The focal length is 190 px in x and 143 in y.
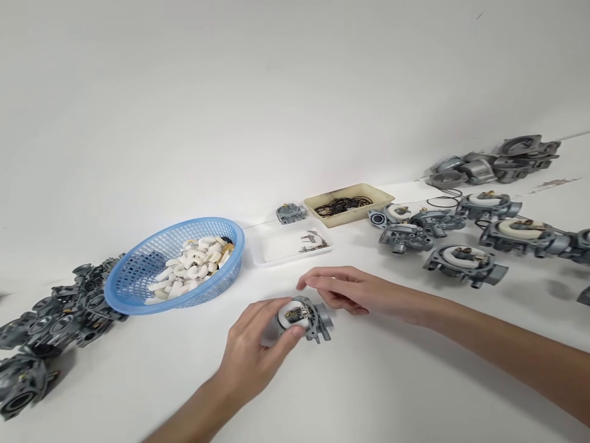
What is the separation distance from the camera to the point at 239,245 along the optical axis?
342 mm

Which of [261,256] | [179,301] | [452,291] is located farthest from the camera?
[261,256]

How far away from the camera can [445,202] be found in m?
0.508

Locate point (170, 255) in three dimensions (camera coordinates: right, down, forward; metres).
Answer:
(-0.326, 0.119, 0.453)

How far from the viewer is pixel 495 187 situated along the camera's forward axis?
50.8 centimetres

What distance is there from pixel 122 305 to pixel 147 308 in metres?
0.050

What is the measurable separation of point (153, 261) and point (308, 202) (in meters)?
0.440

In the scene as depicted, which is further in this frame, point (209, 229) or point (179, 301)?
point (209, 229)

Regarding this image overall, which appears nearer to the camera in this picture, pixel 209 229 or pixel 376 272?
pixel 376 272

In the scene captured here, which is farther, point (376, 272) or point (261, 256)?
point (261, 256)

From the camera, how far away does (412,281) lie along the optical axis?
0.343 m

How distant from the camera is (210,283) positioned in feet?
0.917

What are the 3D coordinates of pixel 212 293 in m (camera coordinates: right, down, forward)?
(-0.148, 0.171, 0.321)

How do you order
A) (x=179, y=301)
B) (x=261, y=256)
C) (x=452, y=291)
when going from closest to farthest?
(x=179, y=301)
(x=452, y=291)
(x=261, y=256)

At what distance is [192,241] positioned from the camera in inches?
18.39

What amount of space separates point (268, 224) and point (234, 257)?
0.746 feet

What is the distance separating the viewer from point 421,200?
520mm

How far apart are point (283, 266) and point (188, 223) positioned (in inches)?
10.99

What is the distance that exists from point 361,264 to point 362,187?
0.292m

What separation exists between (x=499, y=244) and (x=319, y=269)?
297mm

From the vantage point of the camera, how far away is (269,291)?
0.357 metres

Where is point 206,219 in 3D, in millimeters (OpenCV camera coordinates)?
(-217, -6, 439)

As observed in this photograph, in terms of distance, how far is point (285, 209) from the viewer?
19.20 inches
